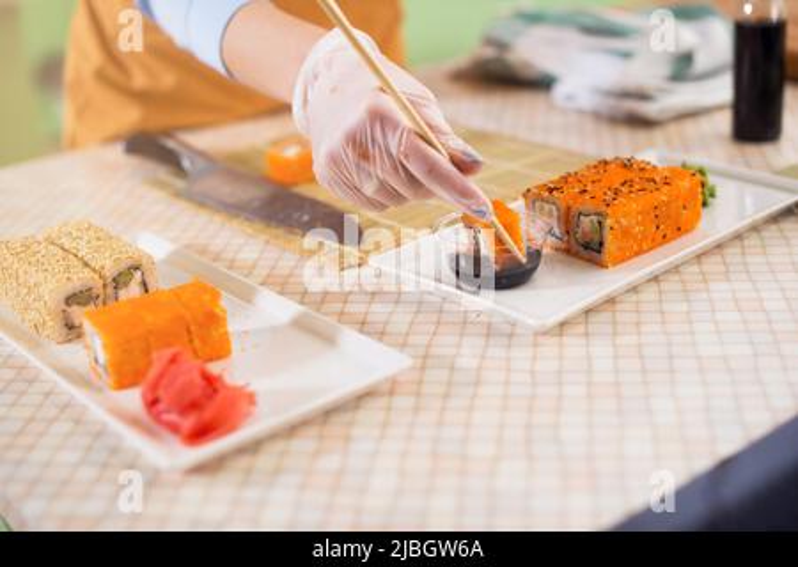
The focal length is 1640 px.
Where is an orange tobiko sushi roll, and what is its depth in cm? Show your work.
Location: (618, 208)
Edge pixels: (531, 217), (701, 201)
Size in the image = sqrt((701 - 531)^2 + (217 - 201)^2) = 171 px
Actual size: about 11.9 cm
Distance = focal length * actual size / size in the image = 1640 * 11.9 / 171 = 114.1 cm
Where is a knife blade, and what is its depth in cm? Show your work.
Location: (243, 192)
Edge pixels: (125, 142), (359, 240)
Size in the image = sqrt((359 - 125)^2 + (240 - 142)^2) = 254 px
Actual size: about 20.2 cm
Distance = focal length * actual size / size in the image = 1640 * 20.2 / 254 = 130.4 cm
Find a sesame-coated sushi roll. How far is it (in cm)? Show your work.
Location: (107, 259)
Edge pixels: (55, 227), (155, 289)
Size in the image = sqrt((155 - 55)^2 + (289 - 227)^2) = 118 px
Actual size: about 7.9 cm
Distance = focal length * actual size / size in the image = 1640 * 7.9 / 118 = 109.8 cm
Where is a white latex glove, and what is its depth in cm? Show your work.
Location: (378, 133)
Edge pixels: (302, 68), (486, 217)
Size in the image = sqrt((486 - 302)^2 + (217 - 68)^2) = 237 px
Actual size: about 16.3 cm
Distance = focal length * actual size / size in the image = 1640 * 16.3 / 237 = 112.8 cm
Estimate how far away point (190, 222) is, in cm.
130.0
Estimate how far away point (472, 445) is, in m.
0.95
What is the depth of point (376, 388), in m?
1.01
